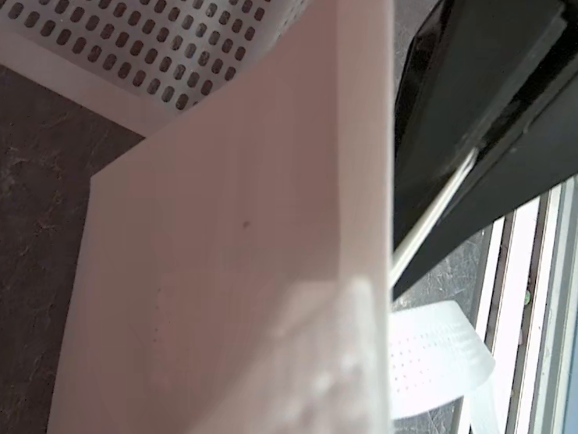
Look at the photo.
Along the viewing direction, how far away is the spot at pixel [505, 307]? Answer in centimetres. Just the number.
38.8

Q: distance between the spot at pixel [453, 48] and the spot at pixel [179, 38]? Answer in centimetres. Just the number.
28.1

Depth to the spot at pixel [523, 268], please. Answer in centimetres. Just the number.
39.6

Please tell me the depth of the spot at pixel [565, 126] as seen from the camera. Answer in centimetres. Just the number.
10.2

How far from the camera would you say the spot at pixel [453, 48] is? Answer in centimetres. Just the number.
10.3

The spot at pixel [179, 38]: less than 20 centimetres from camera?
Nope

what depth is the spot at pixel [531, 236] at
Answer in centimetres. Just the number.
40.2

